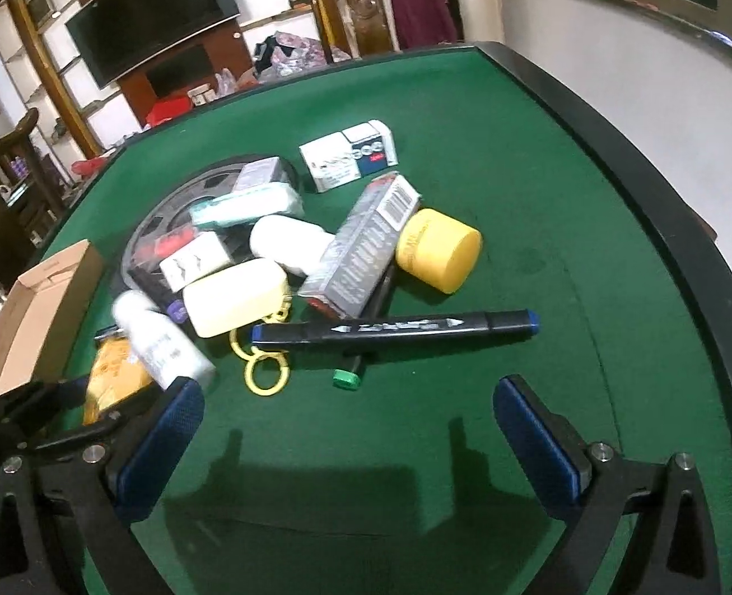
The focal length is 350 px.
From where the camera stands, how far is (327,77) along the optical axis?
514 mm

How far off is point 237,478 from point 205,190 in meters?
0.31

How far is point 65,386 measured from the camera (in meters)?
0.16

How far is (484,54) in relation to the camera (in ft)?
1.49

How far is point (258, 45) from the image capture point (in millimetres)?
1489

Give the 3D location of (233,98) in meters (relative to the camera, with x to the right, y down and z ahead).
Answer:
(-0.254, -0.385, 0.559)

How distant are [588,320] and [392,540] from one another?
6.03 inches

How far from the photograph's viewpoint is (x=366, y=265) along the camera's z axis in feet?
0.61

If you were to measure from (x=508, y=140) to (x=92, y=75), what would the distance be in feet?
8.97

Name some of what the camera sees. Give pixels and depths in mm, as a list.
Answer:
- black marker (392, 328): 168 mm

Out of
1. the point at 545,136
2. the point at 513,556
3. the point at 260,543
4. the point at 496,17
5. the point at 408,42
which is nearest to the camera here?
the point at 513,556

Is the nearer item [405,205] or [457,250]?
[457,250]

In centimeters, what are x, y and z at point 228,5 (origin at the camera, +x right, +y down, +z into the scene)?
(-76.3, -166.9, 133.9)

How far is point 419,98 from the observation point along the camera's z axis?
14.88 inches

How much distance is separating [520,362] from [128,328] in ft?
0.75

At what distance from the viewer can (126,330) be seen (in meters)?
0.18

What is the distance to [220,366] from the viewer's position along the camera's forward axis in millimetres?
204
